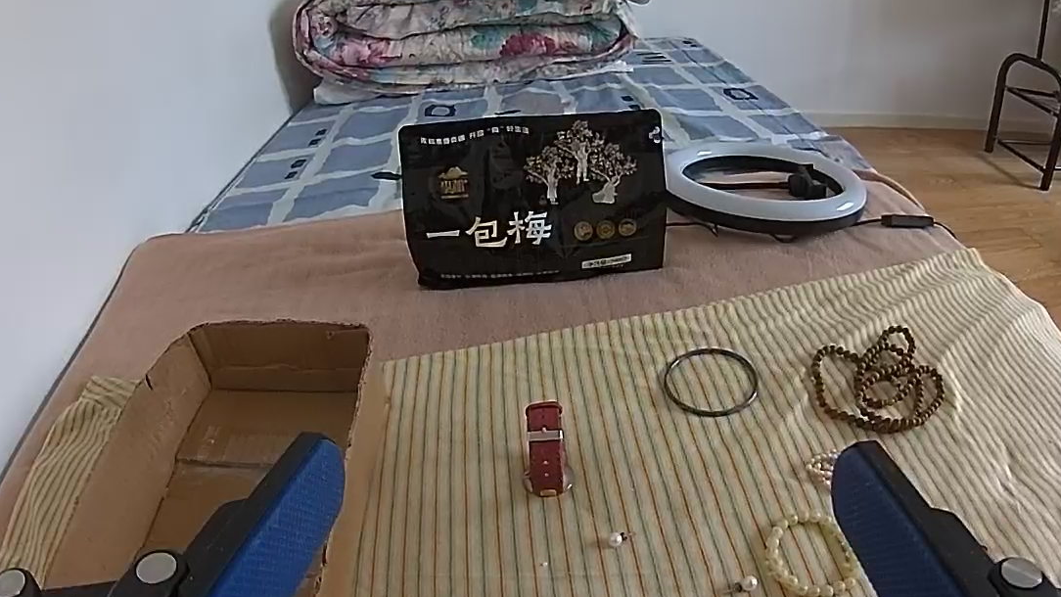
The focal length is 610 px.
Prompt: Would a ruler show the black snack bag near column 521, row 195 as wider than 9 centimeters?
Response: Yes

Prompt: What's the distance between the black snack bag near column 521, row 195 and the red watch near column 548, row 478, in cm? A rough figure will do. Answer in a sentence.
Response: The black snack bag near column 521, row 195 and the red watch near column 548, row 478 are 28 centimeters apart.

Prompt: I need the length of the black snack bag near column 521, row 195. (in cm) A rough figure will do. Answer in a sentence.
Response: The overall length of the black snack bag near column 521, row 195 works out to 23 centimeters.

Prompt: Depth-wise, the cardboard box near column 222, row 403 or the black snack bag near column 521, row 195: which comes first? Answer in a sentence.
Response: The cardboard box near column 222, row 403 and the black snack bag near column 521, row 195 differ in depth, and the closer of them is the cardboard box.

